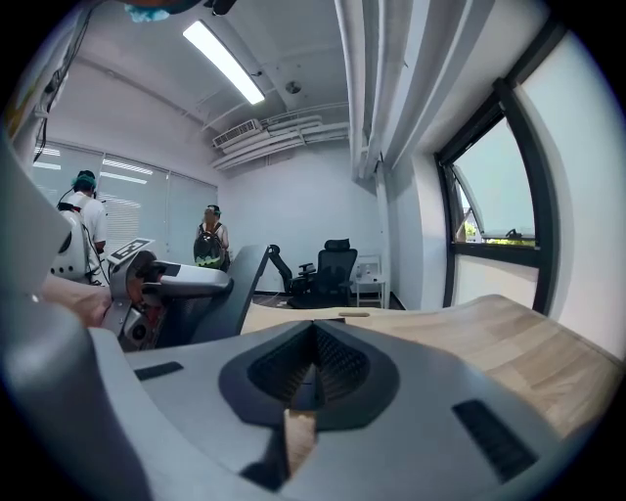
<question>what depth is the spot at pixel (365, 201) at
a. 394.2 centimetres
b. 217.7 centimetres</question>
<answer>b</answer>
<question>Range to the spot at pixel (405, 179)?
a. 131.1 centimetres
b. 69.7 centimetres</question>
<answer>a</answer>
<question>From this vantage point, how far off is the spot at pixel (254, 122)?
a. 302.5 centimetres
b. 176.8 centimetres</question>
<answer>b</answer>
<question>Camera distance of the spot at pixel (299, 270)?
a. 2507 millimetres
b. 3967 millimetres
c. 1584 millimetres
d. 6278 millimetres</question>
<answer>a</answer>
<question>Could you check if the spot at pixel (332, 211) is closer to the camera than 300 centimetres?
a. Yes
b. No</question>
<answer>a</answer>
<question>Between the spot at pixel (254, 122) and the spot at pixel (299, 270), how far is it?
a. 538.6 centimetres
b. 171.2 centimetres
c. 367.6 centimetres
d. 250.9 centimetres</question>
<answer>d</answer>
